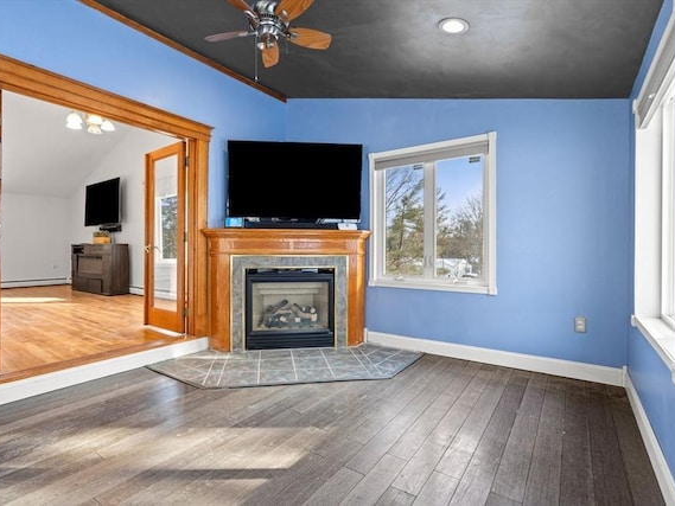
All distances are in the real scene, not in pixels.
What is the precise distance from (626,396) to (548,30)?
2462 mm

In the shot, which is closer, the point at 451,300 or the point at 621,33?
the point at 621,33

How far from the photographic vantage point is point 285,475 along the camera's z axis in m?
1.68

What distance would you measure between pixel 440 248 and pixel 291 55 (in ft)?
7.10

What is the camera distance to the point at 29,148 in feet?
22.2

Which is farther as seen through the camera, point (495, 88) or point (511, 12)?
point (495, 88)

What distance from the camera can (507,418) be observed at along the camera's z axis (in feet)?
7.51

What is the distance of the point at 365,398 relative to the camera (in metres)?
2.53

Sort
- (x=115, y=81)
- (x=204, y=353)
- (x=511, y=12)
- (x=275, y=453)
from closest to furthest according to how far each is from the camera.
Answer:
(x=275, y=453) < (x=511, y=12) < (x=115, y=81) < (x=204, y=353)

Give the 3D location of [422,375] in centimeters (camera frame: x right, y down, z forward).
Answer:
(67, 96, 302)

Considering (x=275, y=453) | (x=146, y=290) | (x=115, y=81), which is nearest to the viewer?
(x=275, y=453)

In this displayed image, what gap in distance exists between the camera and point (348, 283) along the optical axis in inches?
149

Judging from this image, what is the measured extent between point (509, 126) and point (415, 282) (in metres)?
1.61

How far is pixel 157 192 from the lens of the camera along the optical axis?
13.5 feet

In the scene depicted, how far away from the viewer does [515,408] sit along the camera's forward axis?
2.44 meters

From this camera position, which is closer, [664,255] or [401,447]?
[401,447]

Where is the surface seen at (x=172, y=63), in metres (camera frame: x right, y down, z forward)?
(-1.37, -1.58, 3.17)

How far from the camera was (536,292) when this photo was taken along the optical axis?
320 centimetres

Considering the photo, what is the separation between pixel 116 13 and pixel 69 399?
8.82ft

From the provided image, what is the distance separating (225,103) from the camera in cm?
368

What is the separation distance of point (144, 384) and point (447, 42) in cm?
320

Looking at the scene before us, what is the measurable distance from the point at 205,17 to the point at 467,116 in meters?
2.30

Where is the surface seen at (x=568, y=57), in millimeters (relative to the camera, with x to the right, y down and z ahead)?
(1544, -1307, 2606)
